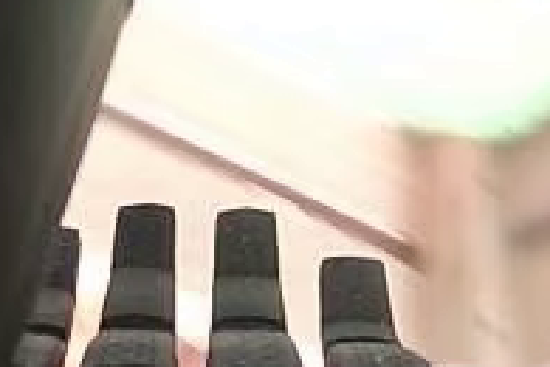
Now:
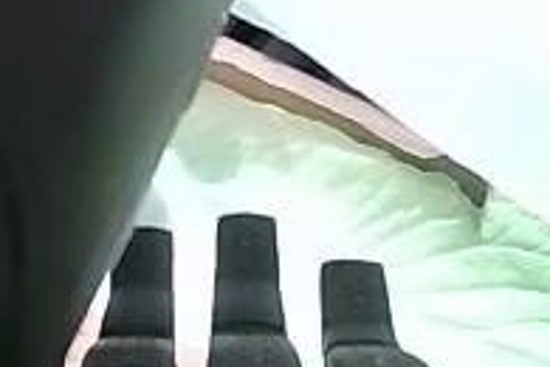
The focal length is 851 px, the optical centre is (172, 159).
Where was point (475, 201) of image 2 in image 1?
out of view
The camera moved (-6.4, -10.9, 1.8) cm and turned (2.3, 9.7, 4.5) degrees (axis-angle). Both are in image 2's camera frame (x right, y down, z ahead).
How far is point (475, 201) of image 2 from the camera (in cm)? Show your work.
Same point in image 1: out of view, so can't triangulate
Estimated depth ≈ 26.2 cm
